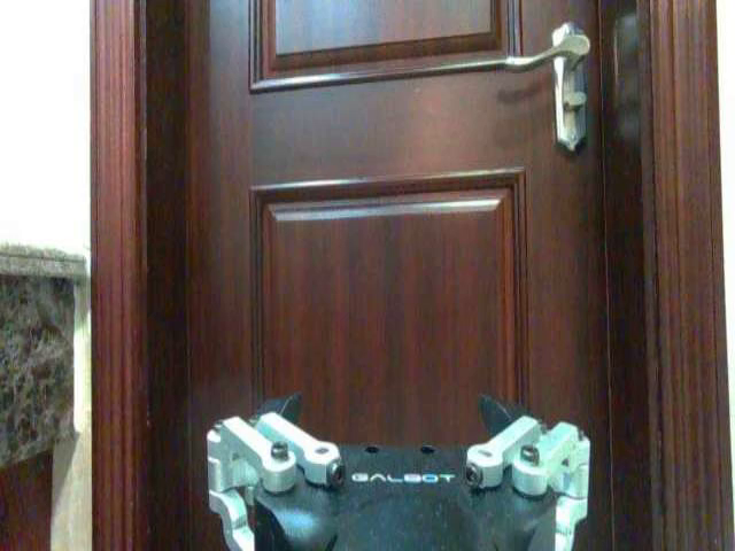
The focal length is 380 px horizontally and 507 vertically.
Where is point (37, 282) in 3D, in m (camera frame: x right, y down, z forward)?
(-0.449, 0.004, 0.488)

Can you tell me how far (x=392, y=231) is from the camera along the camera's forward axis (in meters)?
0.613

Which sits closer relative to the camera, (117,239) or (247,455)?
(247,455)

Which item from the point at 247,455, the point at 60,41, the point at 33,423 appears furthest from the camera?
the point at 60,41

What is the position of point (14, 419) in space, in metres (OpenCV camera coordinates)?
(-0.453, 0.133, 0.462)

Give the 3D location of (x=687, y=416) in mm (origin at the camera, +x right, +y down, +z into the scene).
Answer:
(377, 124, 446)

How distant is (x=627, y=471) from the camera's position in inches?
20.17

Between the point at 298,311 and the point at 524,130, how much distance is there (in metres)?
0.430

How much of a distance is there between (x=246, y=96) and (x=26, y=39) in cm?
33.4

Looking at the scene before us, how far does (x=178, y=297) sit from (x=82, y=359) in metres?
0.146

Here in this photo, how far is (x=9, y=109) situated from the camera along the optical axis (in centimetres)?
58.1

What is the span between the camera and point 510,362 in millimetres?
588

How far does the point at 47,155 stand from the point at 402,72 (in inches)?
22.08

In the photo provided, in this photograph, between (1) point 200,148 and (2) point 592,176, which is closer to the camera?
(2) point 592,176

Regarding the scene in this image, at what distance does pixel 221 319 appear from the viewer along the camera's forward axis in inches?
25.19

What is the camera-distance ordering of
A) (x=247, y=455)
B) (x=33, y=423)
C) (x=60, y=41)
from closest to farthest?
(x=247, y=455) → (x=33, y=423) → (x=60, y=41)

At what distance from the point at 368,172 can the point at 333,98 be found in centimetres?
11.4

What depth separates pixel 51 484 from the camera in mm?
534

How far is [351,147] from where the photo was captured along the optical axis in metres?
0.623

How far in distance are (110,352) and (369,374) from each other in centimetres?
38.9

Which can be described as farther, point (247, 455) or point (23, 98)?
point (23, 98)

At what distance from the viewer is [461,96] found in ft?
1.983

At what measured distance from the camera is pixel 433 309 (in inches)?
23.76
